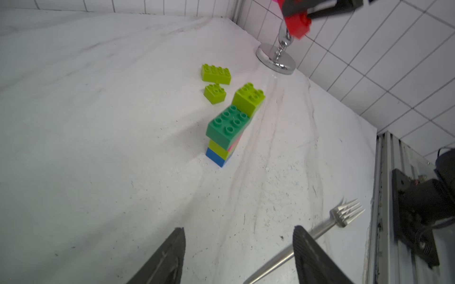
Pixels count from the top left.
<question>gripper aperture needed for the lime rectangular brick located at (x=248, y=97)? A rough figure will do.</question>
<answer>0.03 m</answer>
<question>Which lies at the greater depth: the lime rectangular brick located at (x=248, y=97) or the metal fork?
[a] the metal fork
[b] the lime rectangular brick</question>
<answer>a</answer>
